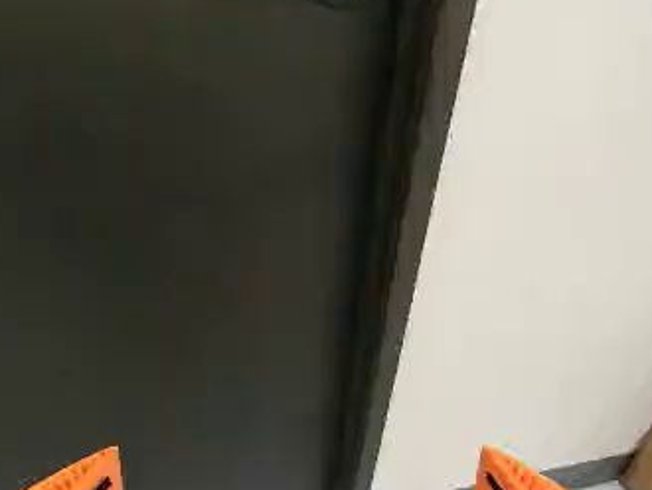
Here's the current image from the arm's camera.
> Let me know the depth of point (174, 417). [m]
It's roughly 0.72 m from the lens.
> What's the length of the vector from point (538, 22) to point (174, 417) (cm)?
That's roughly 69 cm.
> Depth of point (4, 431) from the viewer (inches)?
25 in.
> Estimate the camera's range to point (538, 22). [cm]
Looks like 54 cm.
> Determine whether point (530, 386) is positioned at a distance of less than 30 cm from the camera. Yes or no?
no
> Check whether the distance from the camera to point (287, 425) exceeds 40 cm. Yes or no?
yes
